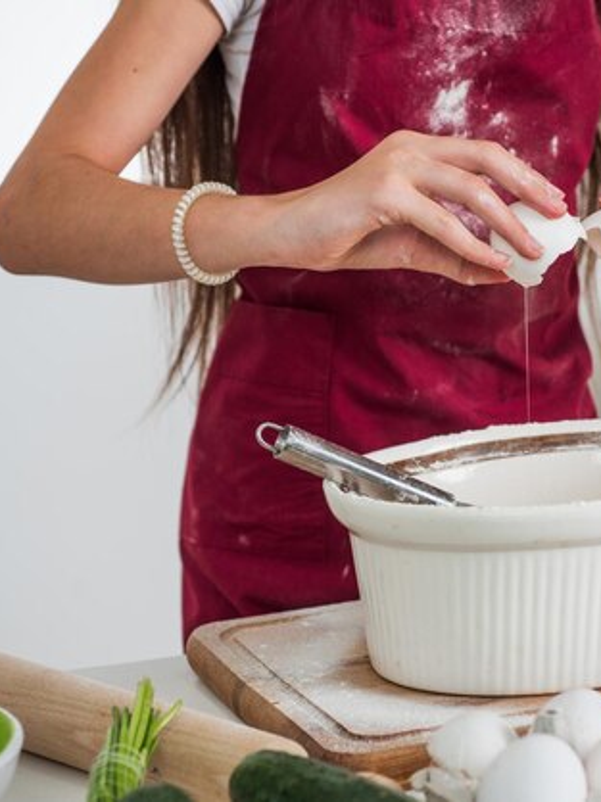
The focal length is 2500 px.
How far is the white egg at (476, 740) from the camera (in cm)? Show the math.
Edge pixels: (493, 711), (442, 769)
Actual size ≈ 3.5 cm
Size in the image = sqrt((493 - 442)^2 + (769 - 711)^2) = 77 px
Distance from the camera = focal length * actual size / size in the image = 2500 * 3.5 / 77 = 113.6 cm
